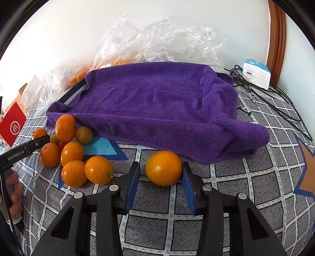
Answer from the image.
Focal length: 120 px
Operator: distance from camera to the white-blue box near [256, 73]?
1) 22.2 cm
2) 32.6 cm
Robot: 1) 22.2 cm
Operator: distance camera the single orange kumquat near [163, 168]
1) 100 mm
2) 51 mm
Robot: 1) 100 mm
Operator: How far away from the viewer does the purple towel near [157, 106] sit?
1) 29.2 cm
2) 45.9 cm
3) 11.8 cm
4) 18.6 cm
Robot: 4) 18.6 cm
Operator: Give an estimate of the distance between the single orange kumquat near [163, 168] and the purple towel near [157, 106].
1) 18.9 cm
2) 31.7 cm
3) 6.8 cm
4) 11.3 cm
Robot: 4) 11.3 cm
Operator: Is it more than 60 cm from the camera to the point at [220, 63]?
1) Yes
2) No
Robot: 2) No
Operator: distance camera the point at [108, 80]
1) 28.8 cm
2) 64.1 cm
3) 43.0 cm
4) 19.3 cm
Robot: 1) 28.8 cm
